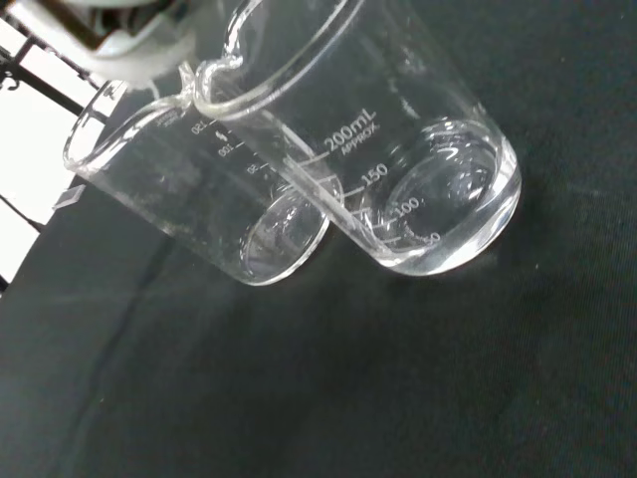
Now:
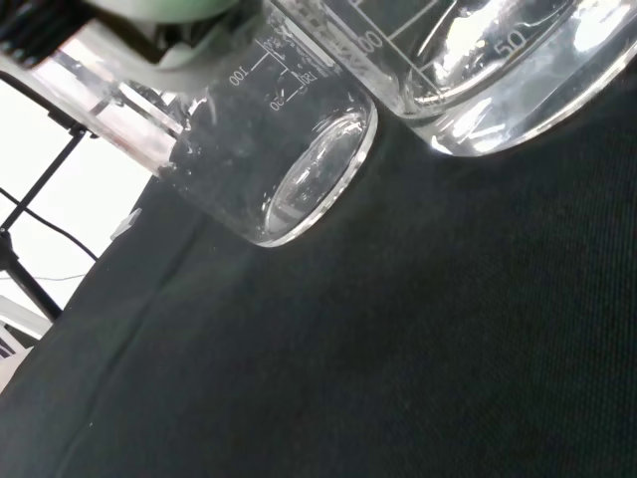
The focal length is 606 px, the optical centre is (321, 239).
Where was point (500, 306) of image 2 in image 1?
[420, 380]
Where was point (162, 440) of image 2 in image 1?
[187, 424]
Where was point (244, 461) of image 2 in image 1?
[264, 447]
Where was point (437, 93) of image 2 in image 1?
[390, 247]
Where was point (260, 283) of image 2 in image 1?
[250, 315]
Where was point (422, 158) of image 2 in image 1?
[370, 256]
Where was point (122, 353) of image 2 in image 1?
[118, 342]
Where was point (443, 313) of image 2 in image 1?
[389, 376]
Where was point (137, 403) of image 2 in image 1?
[152, 391]
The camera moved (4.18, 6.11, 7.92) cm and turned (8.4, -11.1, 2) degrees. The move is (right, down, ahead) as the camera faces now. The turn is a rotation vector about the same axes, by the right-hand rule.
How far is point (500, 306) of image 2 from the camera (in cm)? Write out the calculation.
Match in image 1: (420, 380)
Lens distortion: small
With the camera's turn undone = (420, 380) rotated by (-8.4, 11.1, -2) degrees = (562, 483)
Disparity in y = 483 - 306 = 177 px
Pixels from centre = 483 - 239 = 244 px
Depth = (focal length · move down - pixels from centre · move ahead) / disparity = (606 · 6.11 - 244 · 7.92) / 177 = (3702.66 - 1932.48) / 177 = 1770.18 / 177 = 10.0 cm
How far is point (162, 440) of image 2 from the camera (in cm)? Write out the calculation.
Match in image 1: (187, 424)
Lens distortion: small
With the camera's turn undone = (187, 424) rotated by (-8.4, 11.1, -2) degrees = (311, 524)
Disparity in x = 311 - 162 = 149 px
Pixels from centre = 311 - 321 = -10 px
Depth = (focal length · move right - pixels from centre · move ahead) / disparity = (606 · 4.18 - (-10) · 7.92) / 149 = (2533.08 - (-79.2)) / 149 = 2612.28 / 149 = 17.5 cm
